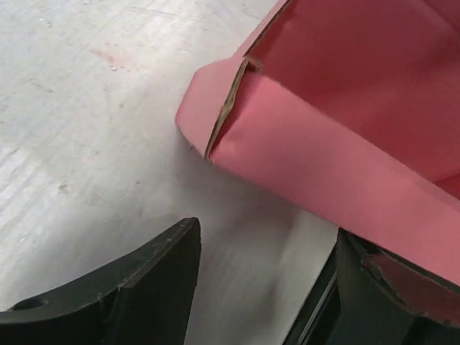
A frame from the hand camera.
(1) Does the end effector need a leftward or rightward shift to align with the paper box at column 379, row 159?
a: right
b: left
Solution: a
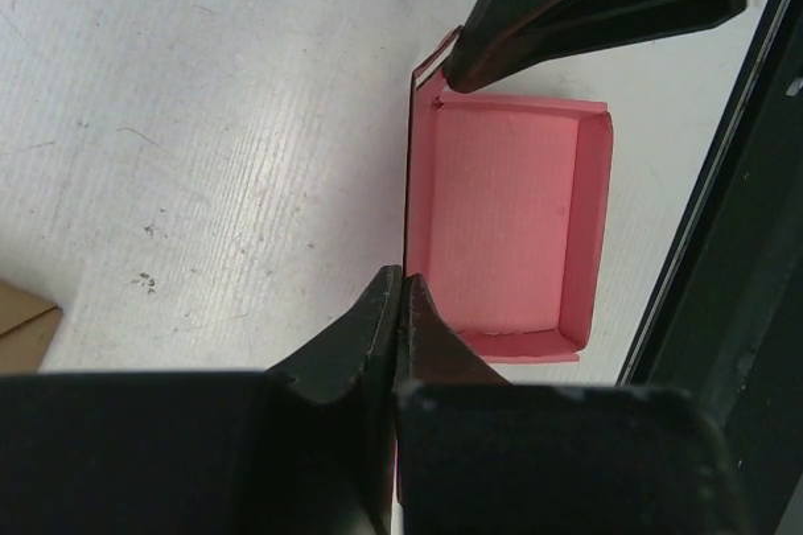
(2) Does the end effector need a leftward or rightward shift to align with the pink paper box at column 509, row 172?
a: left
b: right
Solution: b
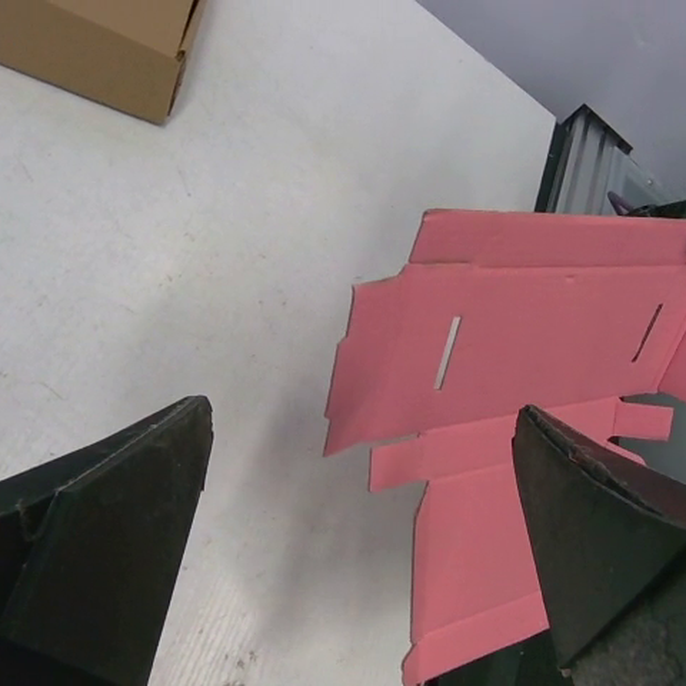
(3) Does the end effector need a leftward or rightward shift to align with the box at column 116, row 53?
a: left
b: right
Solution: a
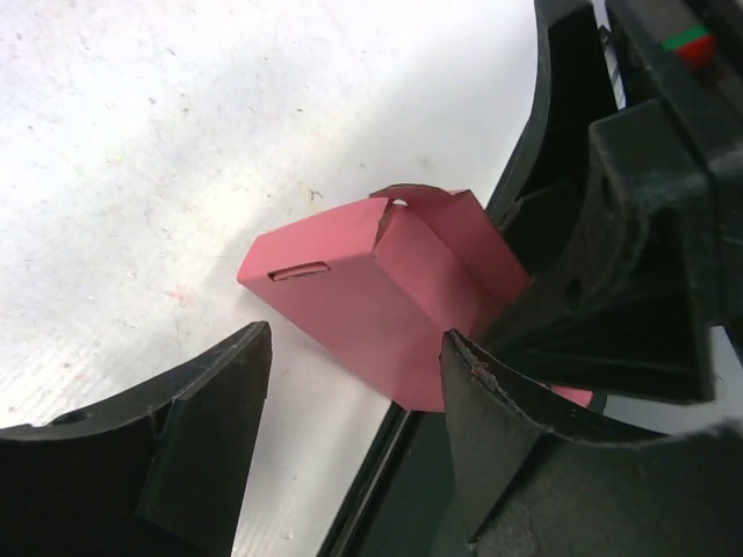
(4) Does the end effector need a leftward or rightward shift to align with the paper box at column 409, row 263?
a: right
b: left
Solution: a
